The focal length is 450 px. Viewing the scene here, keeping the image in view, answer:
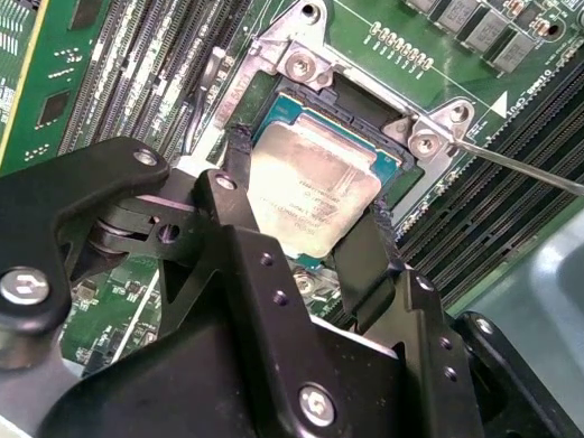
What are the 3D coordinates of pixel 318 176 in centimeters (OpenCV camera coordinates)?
(0.8, -1.3, 14.1)

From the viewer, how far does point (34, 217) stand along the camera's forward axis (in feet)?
0.230

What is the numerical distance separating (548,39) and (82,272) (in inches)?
5.48

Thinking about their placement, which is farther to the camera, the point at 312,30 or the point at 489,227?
the point at 489,227

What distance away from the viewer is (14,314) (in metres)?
0.055

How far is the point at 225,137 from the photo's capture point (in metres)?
0.142

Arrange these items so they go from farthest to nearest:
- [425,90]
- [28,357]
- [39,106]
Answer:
[425,90]
[39,106]
[28,357]

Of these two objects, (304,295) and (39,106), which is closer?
(39,106)

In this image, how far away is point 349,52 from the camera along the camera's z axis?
0.131 m

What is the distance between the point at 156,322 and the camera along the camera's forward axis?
0.195 m

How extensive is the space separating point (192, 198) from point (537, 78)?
0.109m

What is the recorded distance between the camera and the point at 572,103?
0.141 m

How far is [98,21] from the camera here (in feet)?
0.388

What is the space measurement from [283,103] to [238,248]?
65 mm

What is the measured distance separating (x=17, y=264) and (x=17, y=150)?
0.237ft

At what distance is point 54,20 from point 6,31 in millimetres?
42

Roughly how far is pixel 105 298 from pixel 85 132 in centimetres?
7.9

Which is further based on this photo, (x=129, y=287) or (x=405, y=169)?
(x=129, y=287)

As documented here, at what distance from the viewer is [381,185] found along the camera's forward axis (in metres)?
0.148

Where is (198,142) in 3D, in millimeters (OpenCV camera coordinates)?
(-31, -25, 145)

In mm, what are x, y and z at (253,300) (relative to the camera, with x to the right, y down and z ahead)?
(-6, 14, 73)

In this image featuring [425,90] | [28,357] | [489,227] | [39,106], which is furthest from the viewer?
[489,227]

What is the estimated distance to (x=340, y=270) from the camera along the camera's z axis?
0.494 ft
